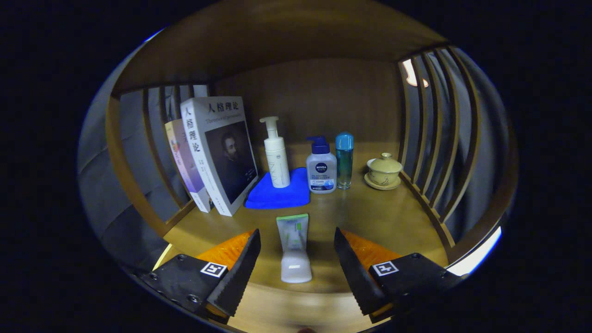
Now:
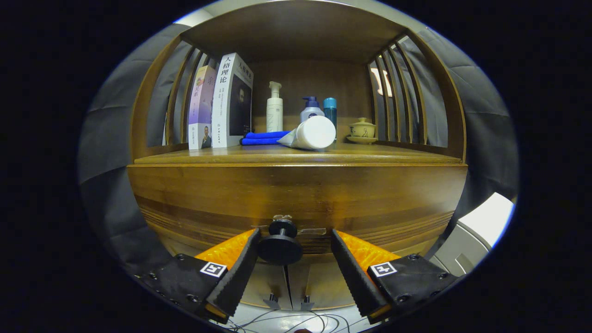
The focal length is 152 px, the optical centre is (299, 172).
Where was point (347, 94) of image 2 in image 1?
[371, 106]
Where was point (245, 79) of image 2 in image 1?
[229, 119]
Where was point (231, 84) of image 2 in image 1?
[208, 148]
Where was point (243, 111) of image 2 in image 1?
[239, 161]
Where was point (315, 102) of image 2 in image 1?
[324, 146]
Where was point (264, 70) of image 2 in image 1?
[255, 83]
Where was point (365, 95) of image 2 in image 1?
[395, 104]
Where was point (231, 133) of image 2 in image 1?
[232, 198]
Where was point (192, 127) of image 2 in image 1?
[194, 195]
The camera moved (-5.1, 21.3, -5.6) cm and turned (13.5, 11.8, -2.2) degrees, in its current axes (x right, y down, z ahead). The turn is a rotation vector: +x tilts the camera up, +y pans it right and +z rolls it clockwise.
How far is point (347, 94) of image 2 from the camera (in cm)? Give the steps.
Match in image 1: (371, 106)
Lens distortion: too large to triangulate
Estimated depth ≈ 43.2 cm
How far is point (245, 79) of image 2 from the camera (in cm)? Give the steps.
Match in image 1: (229, 119)
Lens distortion: too large to triangulate
Estimated depth ≈ 31.5 cm
